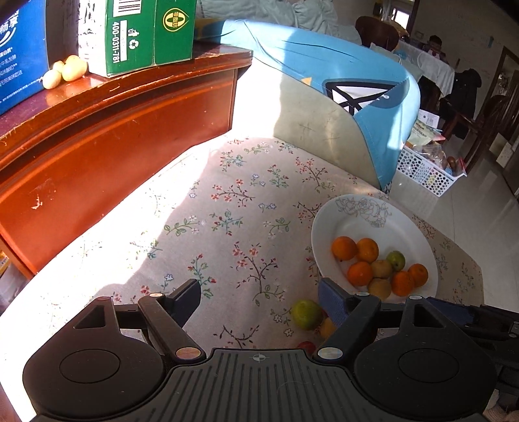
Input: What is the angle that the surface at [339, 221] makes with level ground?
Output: 15°.
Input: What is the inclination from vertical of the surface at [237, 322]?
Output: 90°.
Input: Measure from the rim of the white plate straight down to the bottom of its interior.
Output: 1.1 cm.
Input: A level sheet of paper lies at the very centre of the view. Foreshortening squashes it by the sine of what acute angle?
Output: 47°.
